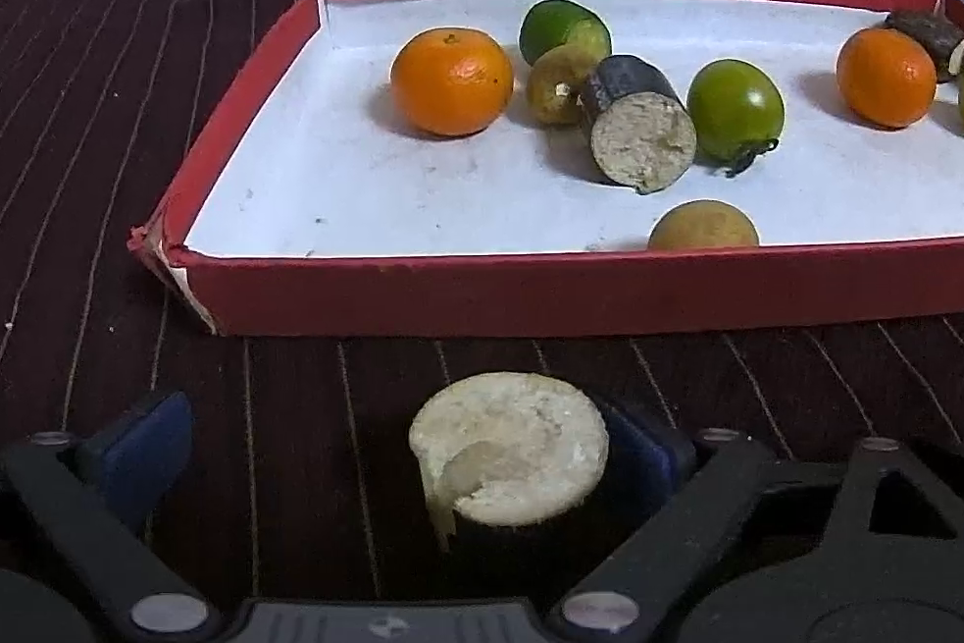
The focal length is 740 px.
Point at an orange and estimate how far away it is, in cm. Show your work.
Pixel: (451, 79)
Edge pixels: (390, 81), (513, 81)
Size in the image = 513 - 390 = 123 px
Physical size ≈ 4.2 cm
Depth = focal length × physical size / size in the image = 740 × 4.2 / 123 = 25.3 cm
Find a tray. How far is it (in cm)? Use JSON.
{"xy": [304, 216], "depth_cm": 22.7}
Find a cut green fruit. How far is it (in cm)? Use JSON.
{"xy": [554, 21], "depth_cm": 26.6}
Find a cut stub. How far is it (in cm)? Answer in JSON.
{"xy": [636, 123], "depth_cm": 21.1}
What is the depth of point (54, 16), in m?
0.442
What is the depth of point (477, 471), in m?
0.115
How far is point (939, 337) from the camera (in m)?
0.154
